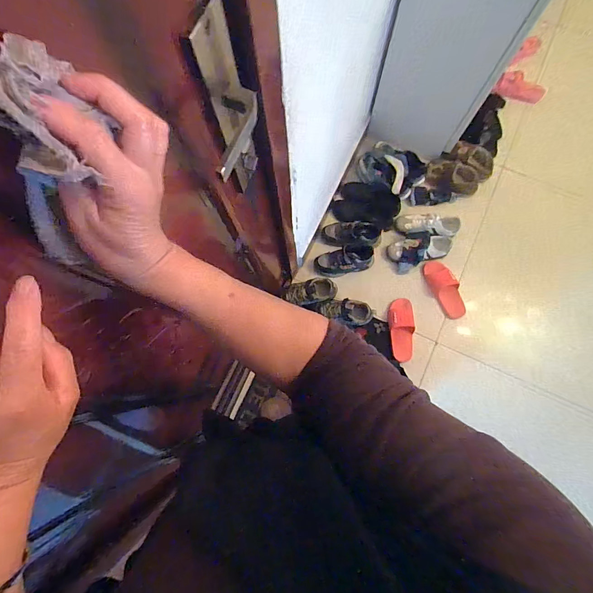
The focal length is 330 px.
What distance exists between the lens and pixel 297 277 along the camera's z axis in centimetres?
131.9

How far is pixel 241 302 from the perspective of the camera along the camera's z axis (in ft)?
0.963

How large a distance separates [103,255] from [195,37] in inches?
8.44

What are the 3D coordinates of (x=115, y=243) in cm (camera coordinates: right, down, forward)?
(-13.1, -3.8, 24.2)

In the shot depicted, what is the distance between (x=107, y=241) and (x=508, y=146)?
63.69 inches

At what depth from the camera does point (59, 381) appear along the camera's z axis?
247 millimetres

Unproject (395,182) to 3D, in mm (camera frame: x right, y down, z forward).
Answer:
(371, -425, 1251)

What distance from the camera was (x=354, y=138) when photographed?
119.1cm

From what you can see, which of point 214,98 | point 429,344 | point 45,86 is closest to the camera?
point 45,86

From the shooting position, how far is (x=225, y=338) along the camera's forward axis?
0.961 feet

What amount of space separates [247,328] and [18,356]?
0.156 meters

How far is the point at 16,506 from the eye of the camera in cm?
23.3

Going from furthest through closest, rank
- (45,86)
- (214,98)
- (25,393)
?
(214,98)
(25,393)
(45,86)

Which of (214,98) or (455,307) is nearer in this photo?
(214,98)

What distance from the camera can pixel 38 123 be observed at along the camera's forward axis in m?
0.181

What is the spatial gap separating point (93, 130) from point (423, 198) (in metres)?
1.338

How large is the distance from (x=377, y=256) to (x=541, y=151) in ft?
2.124

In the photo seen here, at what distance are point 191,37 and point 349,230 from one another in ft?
3.198

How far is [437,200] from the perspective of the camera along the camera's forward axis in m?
1.320

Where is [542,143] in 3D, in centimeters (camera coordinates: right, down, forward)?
(85.3, -53.0, 116.1)

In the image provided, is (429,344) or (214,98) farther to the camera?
(429,344)

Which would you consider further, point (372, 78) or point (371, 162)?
point (371, 162)

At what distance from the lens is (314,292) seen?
1.210 m
